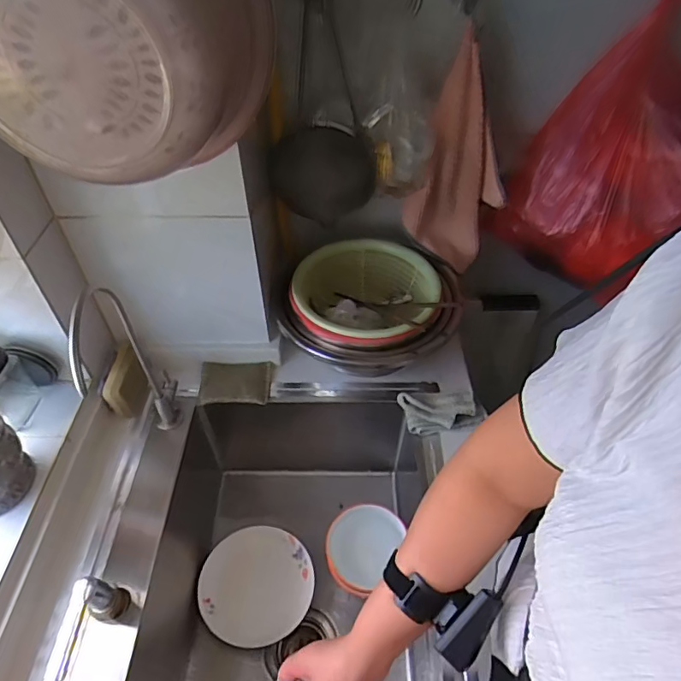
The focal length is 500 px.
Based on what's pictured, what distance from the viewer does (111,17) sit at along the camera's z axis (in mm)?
389

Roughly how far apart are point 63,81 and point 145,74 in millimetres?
70

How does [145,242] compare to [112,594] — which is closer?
[112,594]

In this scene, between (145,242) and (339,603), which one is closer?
(145,242)

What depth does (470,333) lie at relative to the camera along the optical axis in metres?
1.113

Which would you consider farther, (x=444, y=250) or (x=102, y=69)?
(x=444, y=250)

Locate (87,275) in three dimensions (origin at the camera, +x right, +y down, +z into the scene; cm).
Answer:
(-37.2, -9.6, 73.4)

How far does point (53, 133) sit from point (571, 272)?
841mm

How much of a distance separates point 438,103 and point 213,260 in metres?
0.412

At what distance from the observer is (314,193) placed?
2.778 ft

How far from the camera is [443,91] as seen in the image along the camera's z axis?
2.418 feet

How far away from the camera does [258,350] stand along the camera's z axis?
0.845m

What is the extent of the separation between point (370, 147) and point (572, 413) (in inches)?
25.22

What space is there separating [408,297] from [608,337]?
0.642 meters

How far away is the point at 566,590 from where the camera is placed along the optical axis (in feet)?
0.908

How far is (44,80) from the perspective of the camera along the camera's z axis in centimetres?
42.3

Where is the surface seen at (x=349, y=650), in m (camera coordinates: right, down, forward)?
(0.008, 0.293, 0.471)

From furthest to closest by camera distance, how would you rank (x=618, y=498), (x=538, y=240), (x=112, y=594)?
1. (x=538, y=240)
2. (x=112, y=594)
3. (x=618, y=498)

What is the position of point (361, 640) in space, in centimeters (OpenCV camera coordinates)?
(2.0, 28.2, 46.8)

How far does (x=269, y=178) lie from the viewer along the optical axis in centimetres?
80.9

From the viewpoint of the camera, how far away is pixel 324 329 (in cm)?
76.6

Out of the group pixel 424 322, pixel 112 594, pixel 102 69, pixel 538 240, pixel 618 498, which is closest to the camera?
pixel 618 498

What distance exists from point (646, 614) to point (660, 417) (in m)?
0.092
